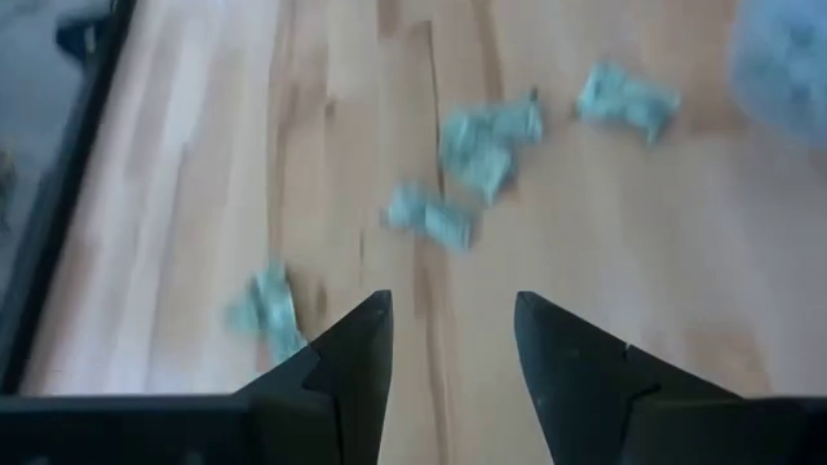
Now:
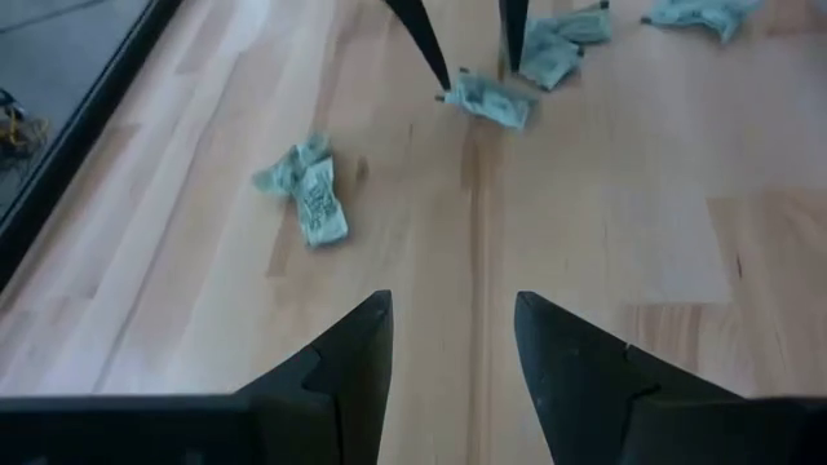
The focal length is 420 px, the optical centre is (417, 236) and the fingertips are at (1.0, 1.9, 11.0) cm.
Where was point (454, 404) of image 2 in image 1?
out of view
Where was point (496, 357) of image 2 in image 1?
out of view
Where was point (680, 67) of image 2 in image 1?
[611, 168]
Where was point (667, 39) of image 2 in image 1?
[596, 136]
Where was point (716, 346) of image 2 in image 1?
out of view
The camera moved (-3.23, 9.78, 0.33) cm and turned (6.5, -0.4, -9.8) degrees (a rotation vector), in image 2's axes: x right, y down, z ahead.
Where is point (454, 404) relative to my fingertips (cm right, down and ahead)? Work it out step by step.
Same point in image 1: out of view, so can't triangulate
Estimated depth ≈ 17.0 cm
Right of the camera = (x - centre x) * depth / focal length = (454 - 417) * 17.0 / 420 = 1.5 cm
Down from the camera = (y - centre y) * depth / focal length = (404 - 236) * 17.0 / 420 = 6.8 cm
Offset = (right, down, depth) - fingertips = (1.5, 6.8, 17.0) - (1.0, 1.9, 11.0) = (0.5, 4.9, 6.0) cm
Between the fingers? no
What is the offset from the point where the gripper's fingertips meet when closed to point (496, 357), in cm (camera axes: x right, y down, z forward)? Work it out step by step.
Same point in image 1: out of view, so can't triangulate
Estimated depth ≈ 17.4 cm
Right of the camera = (x - centre x) * depth / focal length = (496 - 417) * 17.4 / 420 = 3.3 cm
Down from the camera = (y - centre y) * depth / focal length = (357 - 236) * 17.4 / 420 = 5.0 cm
Offset = (right, down, depth) - fingertips = (3.3, 5.0, 17.4) - (1.0, 1.9, 11.0) = (2.3, 3.1, 6.4) cm
Between the fingers? no
